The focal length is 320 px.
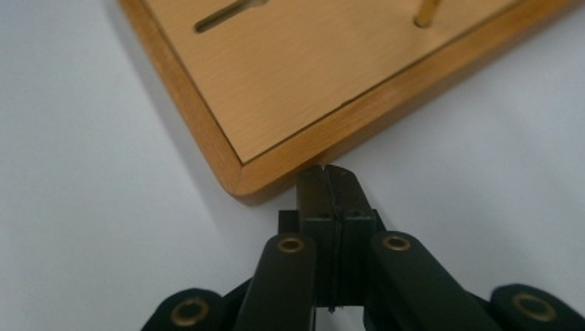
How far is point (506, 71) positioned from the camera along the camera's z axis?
0.124 meters

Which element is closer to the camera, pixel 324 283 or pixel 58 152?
pixel 324 283

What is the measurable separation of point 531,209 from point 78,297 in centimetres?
15.9

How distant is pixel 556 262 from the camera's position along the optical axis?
10.4 centimetres

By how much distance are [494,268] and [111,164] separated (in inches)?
5.58

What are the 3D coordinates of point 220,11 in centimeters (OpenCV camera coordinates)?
(-2.6, -5.5, 11.5)

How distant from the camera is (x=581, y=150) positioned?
114mm

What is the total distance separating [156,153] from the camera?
123mm

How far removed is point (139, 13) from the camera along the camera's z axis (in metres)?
0.117

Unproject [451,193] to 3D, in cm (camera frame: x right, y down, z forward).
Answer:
(5.6, 1.0, 11.2)

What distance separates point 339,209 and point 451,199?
58 millimetres

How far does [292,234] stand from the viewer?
0.072m

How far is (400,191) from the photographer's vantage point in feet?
0.371

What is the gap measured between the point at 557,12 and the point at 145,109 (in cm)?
15.9

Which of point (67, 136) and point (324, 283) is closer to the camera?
point (324, 283)

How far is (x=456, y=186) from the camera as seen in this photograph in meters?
0.113

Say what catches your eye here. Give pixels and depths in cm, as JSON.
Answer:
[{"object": "board", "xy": [242, 180], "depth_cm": 9.9}]
